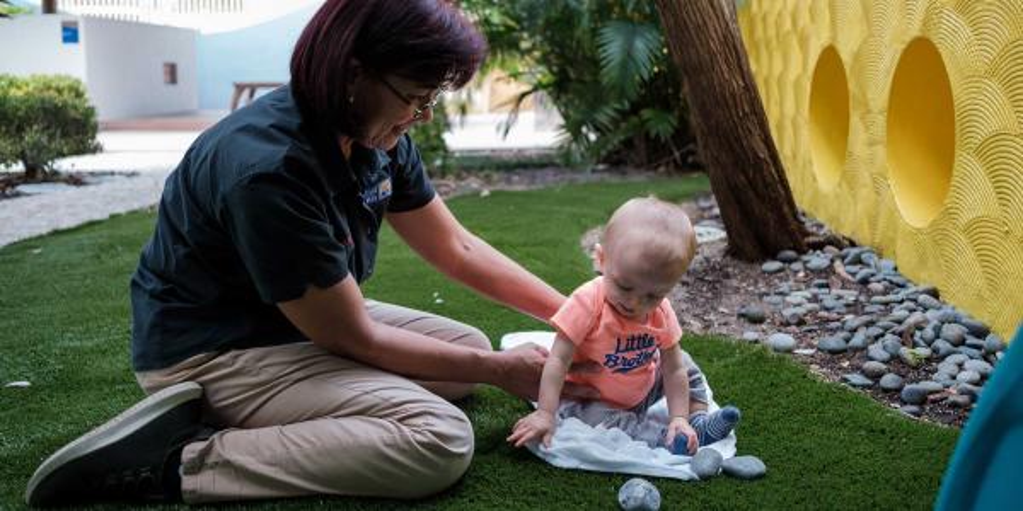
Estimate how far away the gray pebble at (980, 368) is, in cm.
271.1
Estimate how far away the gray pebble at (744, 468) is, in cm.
206.6
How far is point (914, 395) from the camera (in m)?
2.562
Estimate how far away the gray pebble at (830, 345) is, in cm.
303.5
